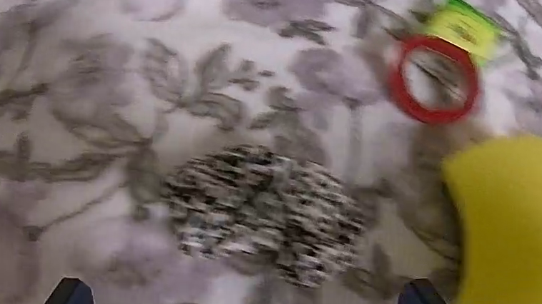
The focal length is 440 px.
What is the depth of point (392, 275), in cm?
22.2
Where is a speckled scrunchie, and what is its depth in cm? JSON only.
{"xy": [261, 222], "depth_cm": 20.9}
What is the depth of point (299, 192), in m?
0.20
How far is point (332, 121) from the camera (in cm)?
25.6
